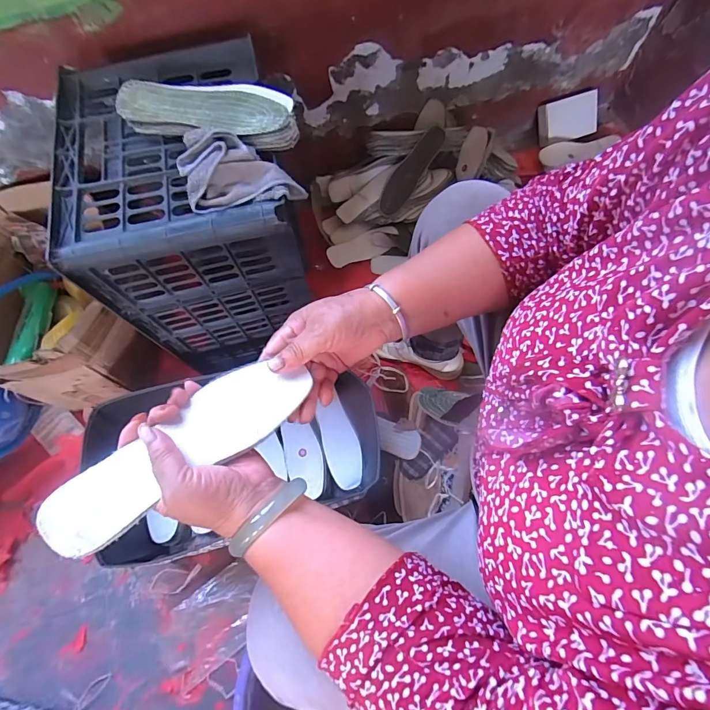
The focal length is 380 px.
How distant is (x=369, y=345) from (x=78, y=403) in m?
0.775

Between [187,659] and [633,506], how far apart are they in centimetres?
81.9

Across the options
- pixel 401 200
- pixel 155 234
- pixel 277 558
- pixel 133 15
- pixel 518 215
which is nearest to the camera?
pixel 277 558

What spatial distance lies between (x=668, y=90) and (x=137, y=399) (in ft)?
4.586

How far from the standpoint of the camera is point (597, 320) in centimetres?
24.1

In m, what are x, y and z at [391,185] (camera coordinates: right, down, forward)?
(0.088, -0.410, 0.918)

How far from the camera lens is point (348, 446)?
745 millimetres

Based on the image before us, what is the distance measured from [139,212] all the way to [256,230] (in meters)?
0.148

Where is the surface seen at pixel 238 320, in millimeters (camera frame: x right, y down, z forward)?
(-205, -60, 667)

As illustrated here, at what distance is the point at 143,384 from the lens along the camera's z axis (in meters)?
0.803

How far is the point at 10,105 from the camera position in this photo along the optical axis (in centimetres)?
64.5

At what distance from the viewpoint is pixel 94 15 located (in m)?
0.587

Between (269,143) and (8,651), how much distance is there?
1000 millimetres

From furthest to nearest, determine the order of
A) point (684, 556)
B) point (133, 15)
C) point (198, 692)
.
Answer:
point (198, 692) → point (133, 15) → point (684, 556)

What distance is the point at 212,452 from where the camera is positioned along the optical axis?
1.013 ft

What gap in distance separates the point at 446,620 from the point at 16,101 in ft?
3.147

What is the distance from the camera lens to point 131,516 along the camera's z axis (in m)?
0.282

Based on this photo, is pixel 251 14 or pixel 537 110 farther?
pixel 537 110

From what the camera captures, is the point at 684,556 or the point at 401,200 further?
the point at 401,200

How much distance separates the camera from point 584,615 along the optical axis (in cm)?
18.4

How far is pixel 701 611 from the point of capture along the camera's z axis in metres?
0.145

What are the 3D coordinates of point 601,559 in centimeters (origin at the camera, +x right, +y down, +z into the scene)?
(11.9, 9.9, 18.4)

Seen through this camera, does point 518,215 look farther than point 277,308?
No
